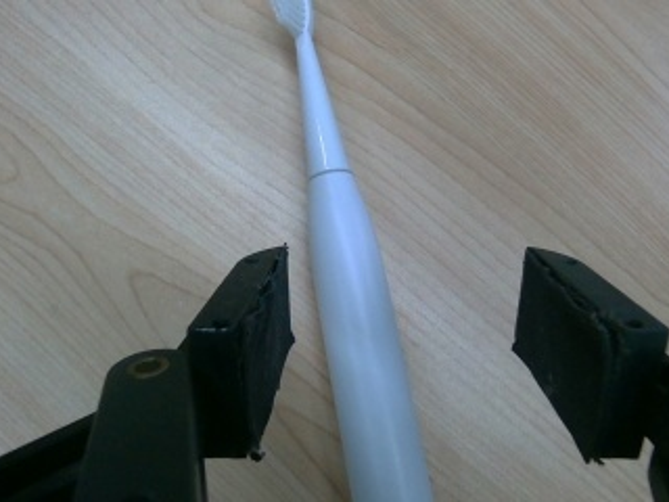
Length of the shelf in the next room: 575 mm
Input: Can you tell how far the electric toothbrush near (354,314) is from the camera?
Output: 148 millimeters
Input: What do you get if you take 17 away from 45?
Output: 28
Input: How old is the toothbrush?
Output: The photo can't tell me that.
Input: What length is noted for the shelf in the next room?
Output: 575 mm
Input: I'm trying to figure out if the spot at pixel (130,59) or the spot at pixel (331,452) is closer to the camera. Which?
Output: The spot at pixel (331,452)
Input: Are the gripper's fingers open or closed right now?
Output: They're open.
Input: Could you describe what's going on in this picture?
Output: A pale electric toothbrush lies on a light wood-grain surface, with its brush head toward the top of the view. Two black gripper fingers are spread apart on either side of its handle.
